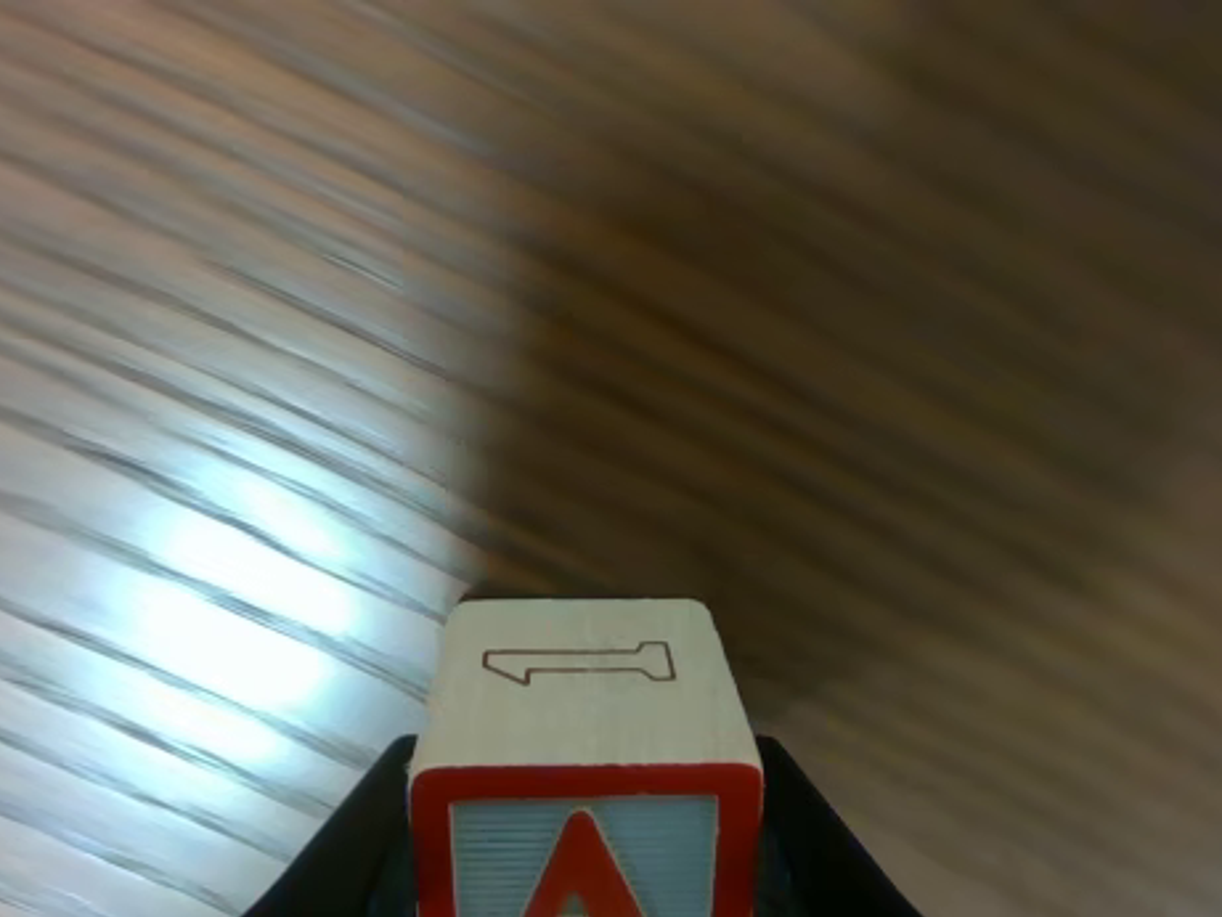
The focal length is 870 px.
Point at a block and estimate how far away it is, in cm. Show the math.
Location: (587, 759)
Opposite edges: (412, 776), (759, 776)
Size in the image = 759 - 412 = 347 px
Real size: about 3.0 cm
Distance from the camera = focal length * real size / size in the image = 870 * 3.0 / 347 = 7.5 cm
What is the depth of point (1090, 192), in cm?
8.8
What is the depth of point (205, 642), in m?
0.102
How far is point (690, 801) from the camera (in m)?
0.075
